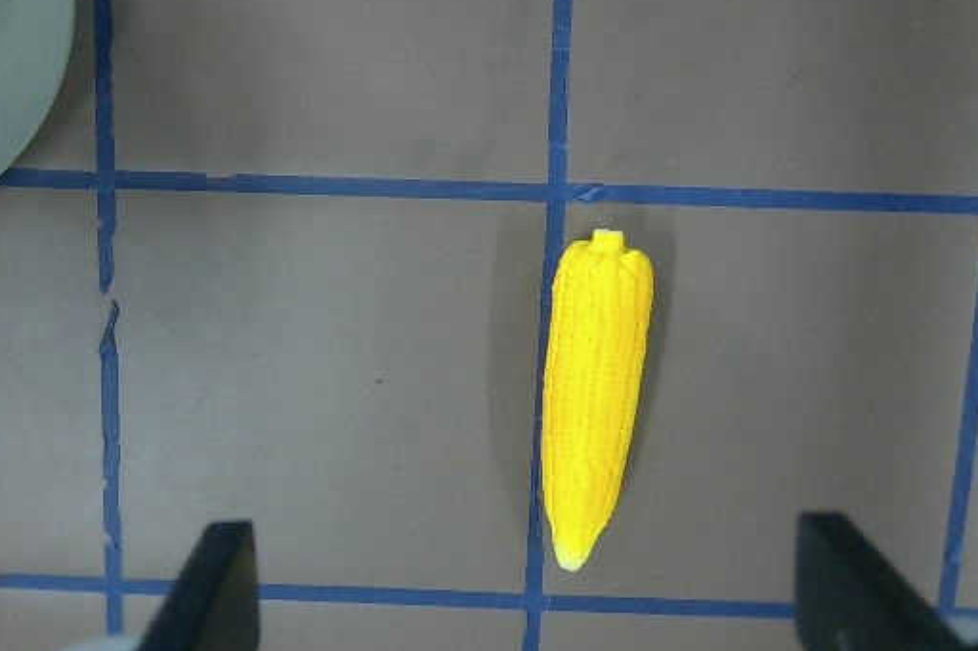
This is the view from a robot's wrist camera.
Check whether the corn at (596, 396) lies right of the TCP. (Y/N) Y
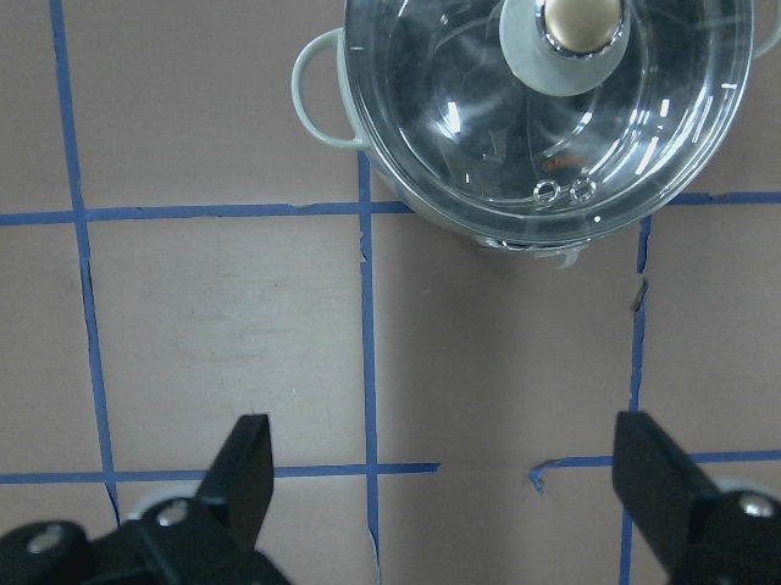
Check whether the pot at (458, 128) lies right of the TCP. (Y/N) Y
